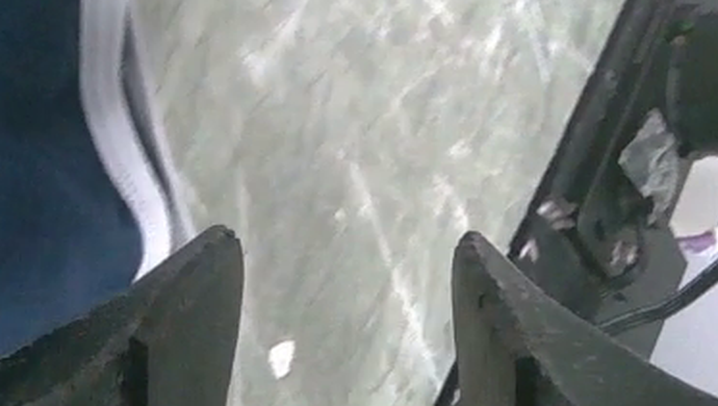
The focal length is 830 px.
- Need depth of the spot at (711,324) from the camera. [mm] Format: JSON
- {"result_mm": 449}
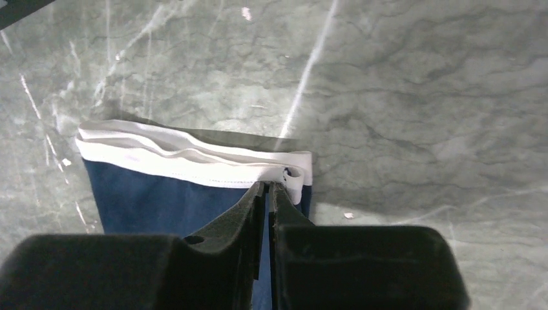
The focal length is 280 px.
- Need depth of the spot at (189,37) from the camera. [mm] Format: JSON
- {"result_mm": 132}
